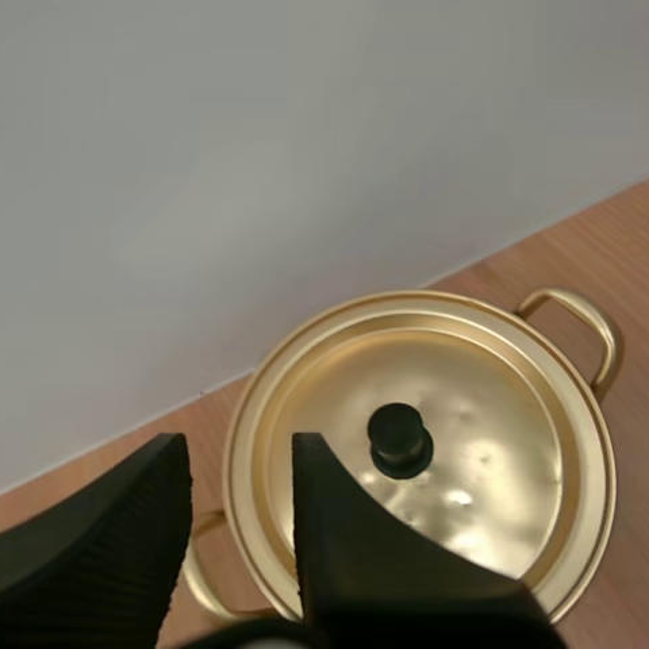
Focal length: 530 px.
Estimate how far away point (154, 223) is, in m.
0.244
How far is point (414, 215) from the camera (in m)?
0.312
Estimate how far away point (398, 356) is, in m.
0.261
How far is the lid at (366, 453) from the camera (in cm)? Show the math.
Real size ~ 16.8 cm
Edge pixels: (226, 451), (611, 457)
Size in pixels = sqrt((611 - 226)**2 + (457 - 451)**2) = 385 px
Depth = focal length * real size / size in pixels = 530 * 16.8 / 385 = 23.1 cm
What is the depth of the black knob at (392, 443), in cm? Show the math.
Real size ~ 2.3 cm
Edge pixels: (373, 454), (423, 428)
Size in pixels = sqrt((423 - 373)**2 + (454 - 428)**2) = 56 px
Depth = focal length * real size / size in pixels = 530 * 2.3 / 56 = 21.8 cm
